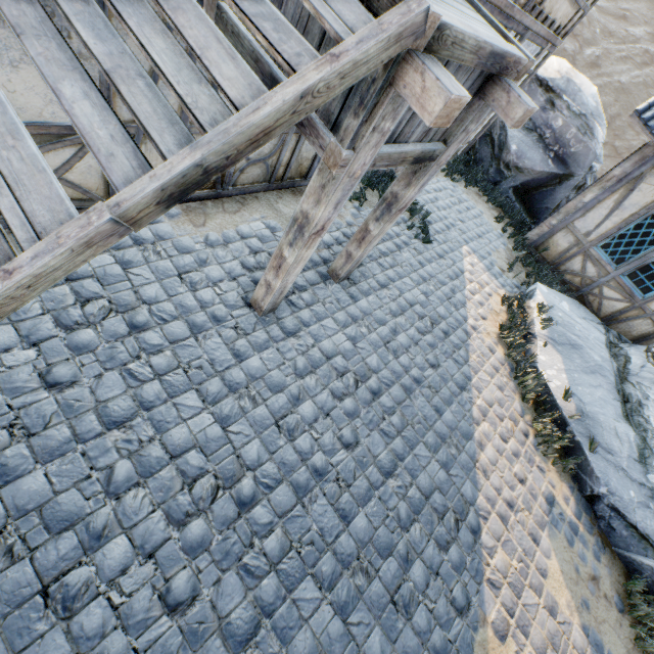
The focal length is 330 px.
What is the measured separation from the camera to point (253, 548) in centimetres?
284

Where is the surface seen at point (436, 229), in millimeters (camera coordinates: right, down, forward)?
(2362, -2098, 7031)

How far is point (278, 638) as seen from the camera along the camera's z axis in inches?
103

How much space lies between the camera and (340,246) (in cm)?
530

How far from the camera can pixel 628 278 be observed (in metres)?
7.46

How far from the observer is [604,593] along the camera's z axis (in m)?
4.37

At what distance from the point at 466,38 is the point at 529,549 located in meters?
5.34

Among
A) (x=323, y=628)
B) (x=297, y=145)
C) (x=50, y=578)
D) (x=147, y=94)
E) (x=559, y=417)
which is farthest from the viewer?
(x=559, y=417)

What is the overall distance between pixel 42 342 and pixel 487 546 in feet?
16.9

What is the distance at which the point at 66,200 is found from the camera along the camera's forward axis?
160cm

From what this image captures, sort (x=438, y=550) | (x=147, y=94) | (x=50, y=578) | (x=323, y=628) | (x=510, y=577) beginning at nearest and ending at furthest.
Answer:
(x=147, y=94) < (x=50, y=578) < (x=323, y=628) < (x=438, y=550) < (x=510, y=577)

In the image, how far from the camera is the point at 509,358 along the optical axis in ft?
19.5

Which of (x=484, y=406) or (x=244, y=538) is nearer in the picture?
(x=244, y=538)

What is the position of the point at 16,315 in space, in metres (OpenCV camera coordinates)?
(-2.71, -0.10, 2.86)

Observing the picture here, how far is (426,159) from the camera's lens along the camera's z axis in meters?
3.08

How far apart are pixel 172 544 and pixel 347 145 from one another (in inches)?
129

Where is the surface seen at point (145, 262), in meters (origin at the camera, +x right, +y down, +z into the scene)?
(-2.02, -0.72, 3.64)

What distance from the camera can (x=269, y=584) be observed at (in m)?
2.77

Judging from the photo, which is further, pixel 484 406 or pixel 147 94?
pixel 484 406

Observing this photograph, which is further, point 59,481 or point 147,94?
point 59,481

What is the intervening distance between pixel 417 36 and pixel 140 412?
3350mm

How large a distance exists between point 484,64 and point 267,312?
9.80 feet

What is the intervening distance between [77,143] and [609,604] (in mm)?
8090
